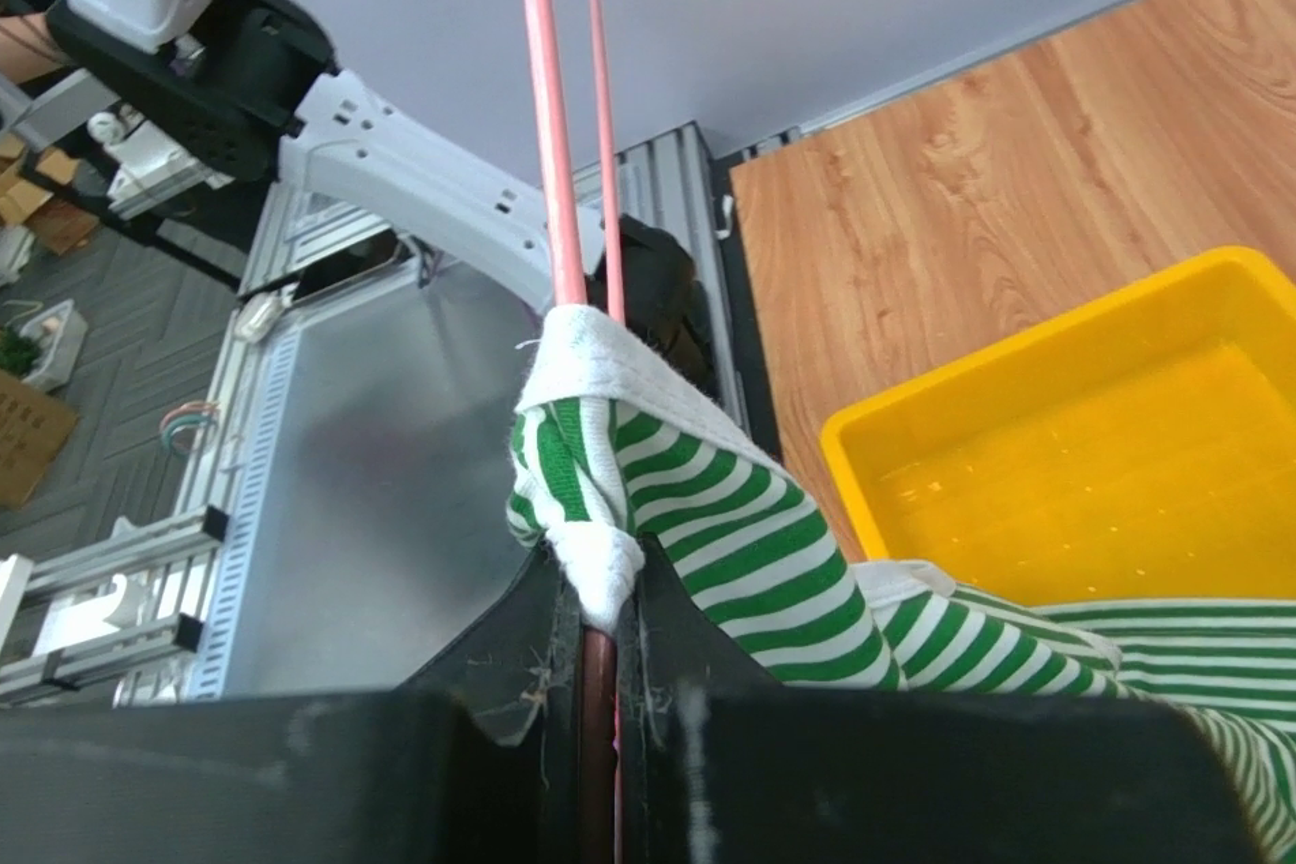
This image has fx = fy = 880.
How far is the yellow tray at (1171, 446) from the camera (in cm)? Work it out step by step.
True size: about 18.2 cm
Edge pixels: (1158, 595), (1268, 260)
Apparent size = sqrt((1268 - 1158)^2 + (595 - 260)^2) = 353 px
Distance from the camera = focal length * true size / apparent size = 880 * 18.2 / 353 = 45.4 cm
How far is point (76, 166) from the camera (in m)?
1.61
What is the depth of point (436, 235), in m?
0.54
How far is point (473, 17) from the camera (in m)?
0.75
